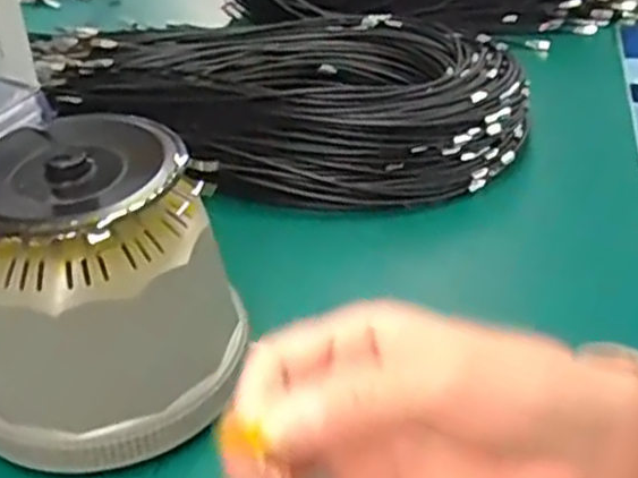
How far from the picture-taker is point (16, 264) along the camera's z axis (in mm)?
395

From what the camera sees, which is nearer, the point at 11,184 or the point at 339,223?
the point at 11,184

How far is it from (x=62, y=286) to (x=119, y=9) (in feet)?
2.49

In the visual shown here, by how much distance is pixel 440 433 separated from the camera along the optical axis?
243 mm

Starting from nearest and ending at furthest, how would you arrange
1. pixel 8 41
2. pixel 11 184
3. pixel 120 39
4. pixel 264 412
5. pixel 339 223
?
pixel 264 412 < pixel 11 184 < pixel 8 41 < pixel 339 223 < pixel 120 39

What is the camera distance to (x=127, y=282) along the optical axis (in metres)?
0.40

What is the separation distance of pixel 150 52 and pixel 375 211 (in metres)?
0.32

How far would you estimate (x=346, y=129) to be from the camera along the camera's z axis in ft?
2.08

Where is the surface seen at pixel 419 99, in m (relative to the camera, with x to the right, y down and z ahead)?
(0.079, -0.109, 0.635)

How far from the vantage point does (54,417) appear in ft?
1.40

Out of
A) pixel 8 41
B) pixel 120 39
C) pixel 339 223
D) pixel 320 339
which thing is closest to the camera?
pixel 320 339

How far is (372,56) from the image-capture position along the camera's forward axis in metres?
0.80

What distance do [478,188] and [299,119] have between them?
0.501 ft

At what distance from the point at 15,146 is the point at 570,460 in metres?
0.33

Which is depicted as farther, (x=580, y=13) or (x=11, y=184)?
(x=580, y=13)

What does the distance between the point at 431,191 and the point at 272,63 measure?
0.809 feet

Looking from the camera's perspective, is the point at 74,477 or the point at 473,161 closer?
the point at 74,477

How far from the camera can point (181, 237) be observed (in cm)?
42.3

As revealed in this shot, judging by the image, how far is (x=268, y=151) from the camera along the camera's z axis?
64.0cm

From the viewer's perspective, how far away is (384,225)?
643 millimetres

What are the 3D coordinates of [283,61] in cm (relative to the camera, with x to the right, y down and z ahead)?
(-3.4, -17.3, 79.7)

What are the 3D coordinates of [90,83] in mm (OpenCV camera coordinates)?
(-204, -140, 737)

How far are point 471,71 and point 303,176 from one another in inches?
7.01
